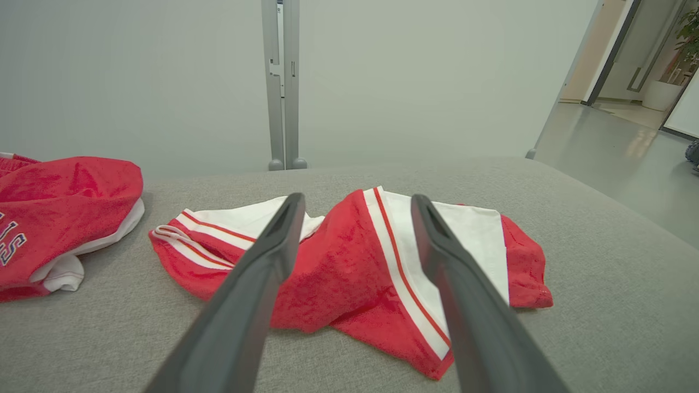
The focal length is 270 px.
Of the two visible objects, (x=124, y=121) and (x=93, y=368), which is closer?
(x=93, y=368)

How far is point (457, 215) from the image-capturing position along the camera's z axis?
0.834 feet

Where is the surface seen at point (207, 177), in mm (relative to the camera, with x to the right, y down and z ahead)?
(-224, -18, 424)

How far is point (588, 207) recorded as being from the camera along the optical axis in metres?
0.451

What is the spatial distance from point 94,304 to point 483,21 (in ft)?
3.213

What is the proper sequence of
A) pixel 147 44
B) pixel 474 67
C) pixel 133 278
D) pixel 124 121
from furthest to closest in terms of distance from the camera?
1. pixel 474 67
2. pixel 124 121
3. pixel 147 44
4. pixel 133 278

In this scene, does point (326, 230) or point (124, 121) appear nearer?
point (326, 230)

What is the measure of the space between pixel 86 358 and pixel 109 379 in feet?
0.093

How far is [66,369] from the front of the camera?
17.5 centimetres

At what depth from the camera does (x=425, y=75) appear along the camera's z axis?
0.770m

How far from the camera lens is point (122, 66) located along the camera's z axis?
0.543m

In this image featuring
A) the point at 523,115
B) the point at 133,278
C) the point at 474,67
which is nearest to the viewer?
the point at 133,278

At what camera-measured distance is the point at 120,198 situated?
10.74 inches

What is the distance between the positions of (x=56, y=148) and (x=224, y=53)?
0.441 metres

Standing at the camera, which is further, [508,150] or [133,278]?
[508,150]

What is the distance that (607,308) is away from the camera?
0.273 metres

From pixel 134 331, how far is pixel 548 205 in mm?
562

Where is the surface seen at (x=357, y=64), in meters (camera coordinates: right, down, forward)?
(0.025, -0.325, 0.696)

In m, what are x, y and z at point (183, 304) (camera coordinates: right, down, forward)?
(-0.142, 0.101, 0.226)

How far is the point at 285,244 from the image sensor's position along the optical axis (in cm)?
8.1

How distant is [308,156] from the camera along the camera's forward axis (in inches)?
31.14

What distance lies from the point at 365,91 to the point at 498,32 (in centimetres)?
44.2

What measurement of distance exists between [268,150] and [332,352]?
623 mm
